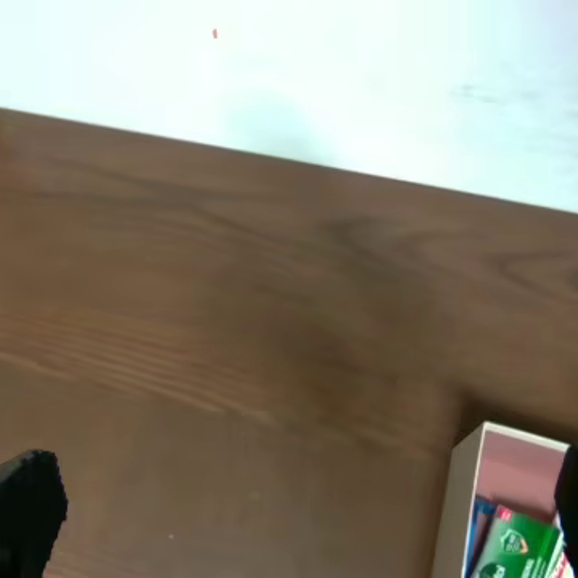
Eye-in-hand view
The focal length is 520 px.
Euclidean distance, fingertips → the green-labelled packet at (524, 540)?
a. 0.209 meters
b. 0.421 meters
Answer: b
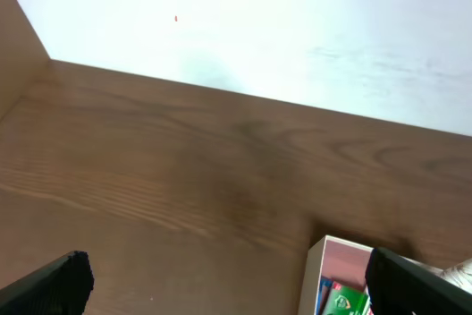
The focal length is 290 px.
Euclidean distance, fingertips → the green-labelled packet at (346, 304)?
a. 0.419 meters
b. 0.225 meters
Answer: a
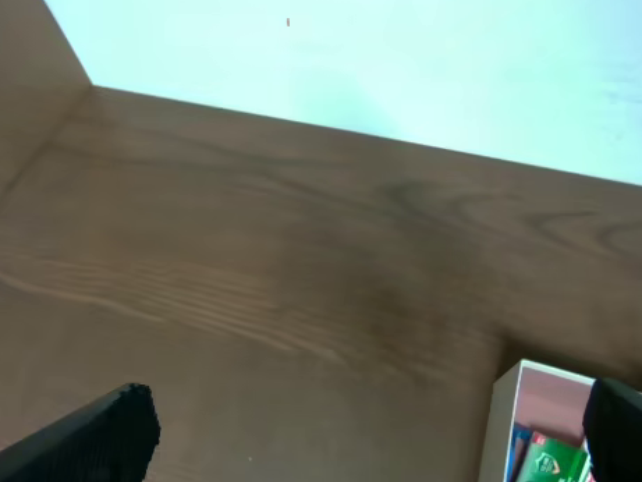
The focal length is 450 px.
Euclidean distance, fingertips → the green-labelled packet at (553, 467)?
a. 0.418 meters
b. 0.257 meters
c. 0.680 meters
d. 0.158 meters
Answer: a
